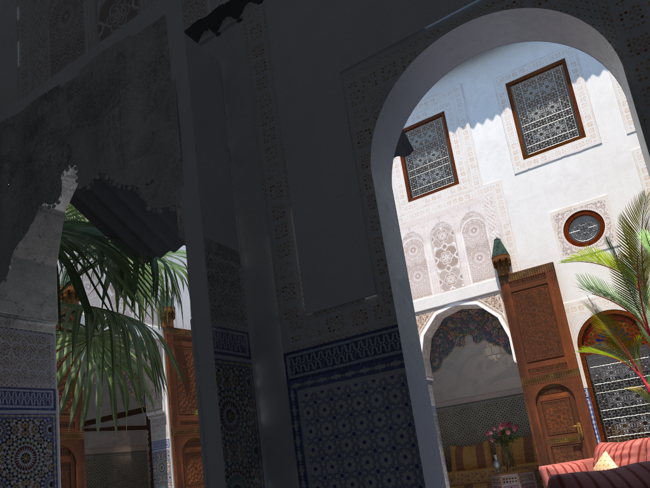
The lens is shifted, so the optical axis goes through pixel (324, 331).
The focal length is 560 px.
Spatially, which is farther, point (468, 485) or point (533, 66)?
point (468, 485)

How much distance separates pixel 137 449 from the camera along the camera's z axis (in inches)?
354

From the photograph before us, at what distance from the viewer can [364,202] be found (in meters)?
1.75

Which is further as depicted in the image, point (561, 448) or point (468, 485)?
point (468, 485)

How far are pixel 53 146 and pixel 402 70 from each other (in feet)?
4.51

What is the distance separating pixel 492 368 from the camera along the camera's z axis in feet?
27.3

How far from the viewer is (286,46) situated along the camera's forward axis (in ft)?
6.55

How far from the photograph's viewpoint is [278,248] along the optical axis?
1.91 m

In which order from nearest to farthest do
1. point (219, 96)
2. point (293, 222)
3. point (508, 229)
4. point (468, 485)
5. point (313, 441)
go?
point (313, 441) < point (293, 222) < point (219, 96) < point (508, 229) < point (468, 485)

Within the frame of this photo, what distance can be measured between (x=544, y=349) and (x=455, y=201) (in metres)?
2.01

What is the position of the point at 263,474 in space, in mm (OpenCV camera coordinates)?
(-200, 467, 1815)

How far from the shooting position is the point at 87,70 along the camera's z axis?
2.12m

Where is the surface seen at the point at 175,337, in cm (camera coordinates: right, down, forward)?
(-169, 7, 628)

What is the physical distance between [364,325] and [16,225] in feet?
5.00

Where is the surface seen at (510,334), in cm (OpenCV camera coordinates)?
(198, 3, 593)

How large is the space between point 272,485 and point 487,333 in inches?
199

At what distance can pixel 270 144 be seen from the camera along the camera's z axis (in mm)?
1984

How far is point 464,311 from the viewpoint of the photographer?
6569mm

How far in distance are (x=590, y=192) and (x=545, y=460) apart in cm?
279

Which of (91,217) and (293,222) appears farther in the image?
(91,217)

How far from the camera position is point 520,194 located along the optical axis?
6141mm

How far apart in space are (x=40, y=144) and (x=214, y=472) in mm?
1553

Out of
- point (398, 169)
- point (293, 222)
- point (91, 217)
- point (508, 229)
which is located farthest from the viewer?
point (398, 169)
